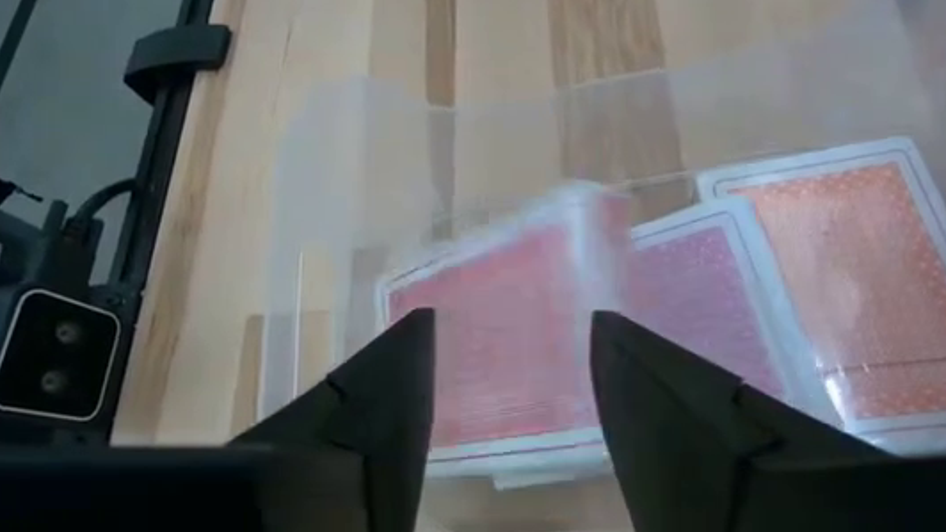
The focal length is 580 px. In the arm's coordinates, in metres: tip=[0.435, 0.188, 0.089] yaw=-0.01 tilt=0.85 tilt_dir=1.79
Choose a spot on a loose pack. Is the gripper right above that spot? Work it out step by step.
Loose pack: at (504, 330)
Going straight down, the gripper lands at: (547, 385)
Gap right in the picture ≈ -0.011 m
Gap up in the picture ≈ 0.016 m
Picture right, in the arm's axes = (cos(yaw), sin(yaw)) = (cos(-0.01), sin(-0.01)) = (1.000, -0.010)
Picture up, in the arm's axes = (-sin(yaw), cos(yaw)) = (0.010, 1.000)
Move = gap right · picture right + gap up · picture up = -0.011 · (1.000, -0.010) + 0.016 · (0.010, 1.000) = (-0.011, 0.016) m
Goal = tip + move = (0.435, 0.188) + (-0.011, 0.016) = (0.424, 0.204) m
Distance to move = √((-0.011)² + 0.016²) = 0.019 m
Lined up (within 0.02 m)? 0.019 < 0.02, so yes
